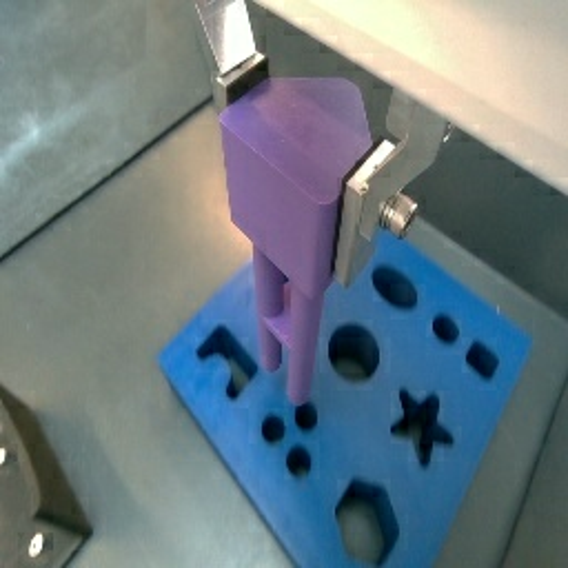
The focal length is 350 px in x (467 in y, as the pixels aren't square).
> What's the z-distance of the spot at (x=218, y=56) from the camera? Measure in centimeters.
12.5 centimeters
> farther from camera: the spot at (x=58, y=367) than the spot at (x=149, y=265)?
no
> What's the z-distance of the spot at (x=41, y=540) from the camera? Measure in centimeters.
26.8 centimeters
